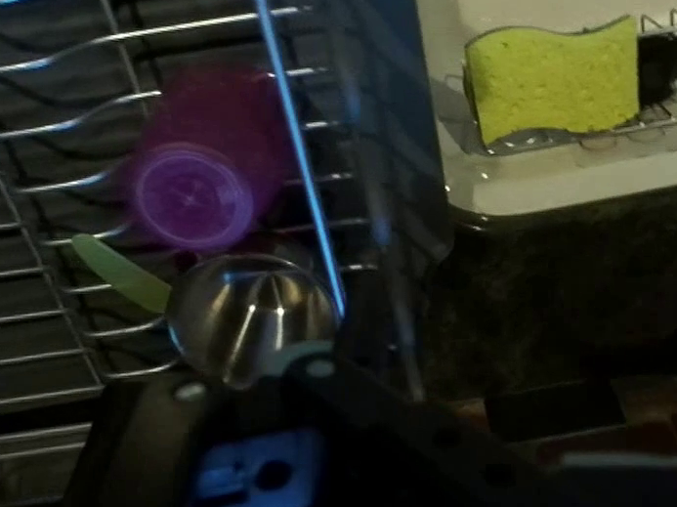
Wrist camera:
Q: Is the purple cup at (210, 166) to the left or right of the yellow sponge at (553, 81) in the image?
A: Left
Q: In the robot's view, is the purple cup at (210, 166) wider than 2.9 cm? Yes or no?
A: Yes
Q: What vertical direction in the picture is the yellow sponge at (553, 81) from the purple cup at (210, 166), up or down?
A: Up
